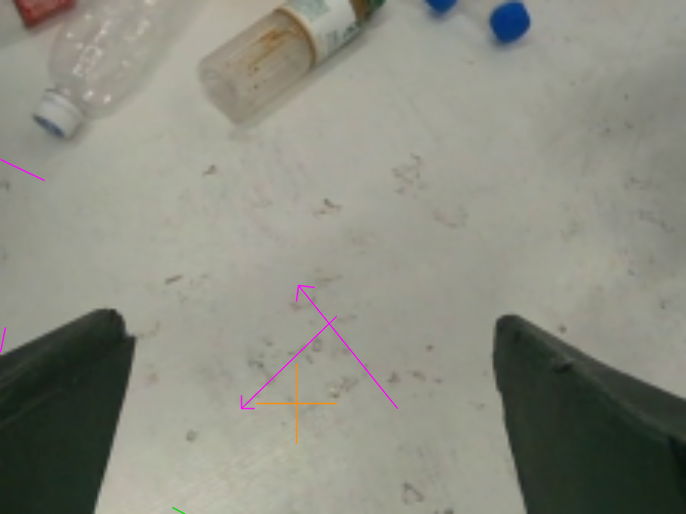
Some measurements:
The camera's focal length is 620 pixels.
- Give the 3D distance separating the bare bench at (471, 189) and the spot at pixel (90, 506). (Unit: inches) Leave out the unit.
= 15.5
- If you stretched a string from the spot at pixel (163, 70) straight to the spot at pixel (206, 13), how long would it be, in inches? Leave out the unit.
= 2.8
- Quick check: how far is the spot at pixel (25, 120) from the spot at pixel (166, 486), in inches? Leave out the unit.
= 12.1
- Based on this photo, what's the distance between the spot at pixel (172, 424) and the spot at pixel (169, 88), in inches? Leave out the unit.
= 10.7
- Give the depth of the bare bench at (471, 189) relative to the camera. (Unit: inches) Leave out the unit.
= 18.7
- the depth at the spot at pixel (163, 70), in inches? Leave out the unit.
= 20.1
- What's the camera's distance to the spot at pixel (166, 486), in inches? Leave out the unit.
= 14.9
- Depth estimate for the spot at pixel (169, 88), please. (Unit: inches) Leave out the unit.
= 19.8
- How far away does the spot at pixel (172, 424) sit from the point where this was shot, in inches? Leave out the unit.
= 15.5
